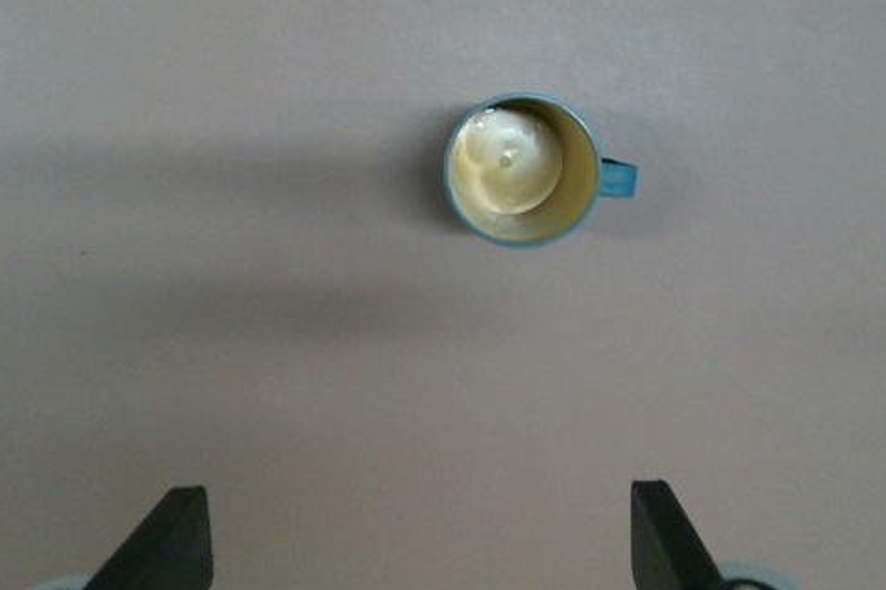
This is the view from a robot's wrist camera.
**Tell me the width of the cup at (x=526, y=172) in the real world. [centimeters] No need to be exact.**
about 10 centimeters

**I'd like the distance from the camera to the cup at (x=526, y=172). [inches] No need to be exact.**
about 18 inches

